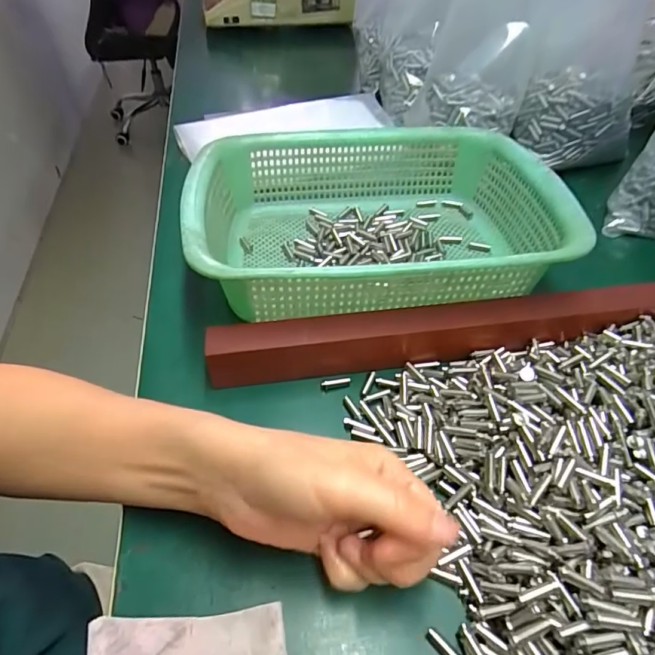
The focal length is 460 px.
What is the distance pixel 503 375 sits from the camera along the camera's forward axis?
1.013 ft

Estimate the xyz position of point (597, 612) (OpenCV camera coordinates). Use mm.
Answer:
(118, 125, 200)

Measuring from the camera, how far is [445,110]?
20.36 inches

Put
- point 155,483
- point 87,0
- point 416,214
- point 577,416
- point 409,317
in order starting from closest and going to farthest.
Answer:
point 155,483, point 577,416, point 409,317, point 416,214, point 87,0

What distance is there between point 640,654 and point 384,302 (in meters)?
0.231

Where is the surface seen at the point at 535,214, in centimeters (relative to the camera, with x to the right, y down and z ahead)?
(17.7, -9.6, 38.9)

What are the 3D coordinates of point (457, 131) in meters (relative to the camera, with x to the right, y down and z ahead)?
(0.128, -0.194, 0.452)

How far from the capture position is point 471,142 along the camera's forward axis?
451 mm

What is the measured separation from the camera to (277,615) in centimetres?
22.6

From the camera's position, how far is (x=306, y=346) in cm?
30.9

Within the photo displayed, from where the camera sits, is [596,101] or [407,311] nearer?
[407,311]

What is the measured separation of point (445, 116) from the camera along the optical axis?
1.710 feet

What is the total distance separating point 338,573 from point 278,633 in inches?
1.62

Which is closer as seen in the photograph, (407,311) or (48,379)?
(48,379)

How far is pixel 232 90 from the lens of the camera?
1.128m

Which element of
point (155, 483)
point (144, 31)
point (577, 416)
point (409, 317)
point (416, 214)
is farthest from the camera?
point (144, 31)

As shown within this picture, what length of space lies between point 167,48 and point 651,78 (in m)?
2.008

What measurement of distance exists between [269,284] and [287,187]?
7.82 inches

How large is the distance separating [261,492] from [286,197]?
344mm

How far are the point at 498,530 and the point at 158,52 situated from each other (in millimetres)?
2403

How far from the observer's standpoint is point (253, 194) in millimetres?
467

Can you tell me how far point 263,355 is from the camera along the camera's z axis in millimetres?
307

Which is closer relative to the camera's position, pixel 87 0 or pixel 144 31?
pixel 87 0
